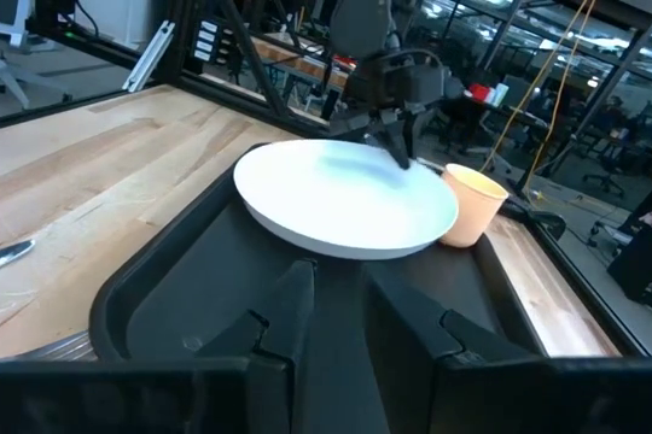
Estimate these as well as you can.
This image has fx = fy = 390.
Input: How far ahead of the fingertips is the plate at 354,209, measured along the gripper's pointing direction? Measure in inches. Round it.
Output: 14 in
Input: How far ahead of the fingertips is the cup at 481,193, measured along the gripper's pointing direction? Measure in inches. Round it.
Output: 15 in
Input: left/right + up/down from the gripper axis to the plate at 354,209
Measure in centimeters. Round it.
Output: 4 cm right and 10 cm down
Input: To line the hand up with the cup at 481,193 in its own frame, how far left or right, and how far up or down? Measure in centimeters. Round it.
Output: 20 cm right and 9 cm down
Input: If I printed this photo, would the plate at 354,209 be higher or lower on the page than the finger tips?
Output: higher
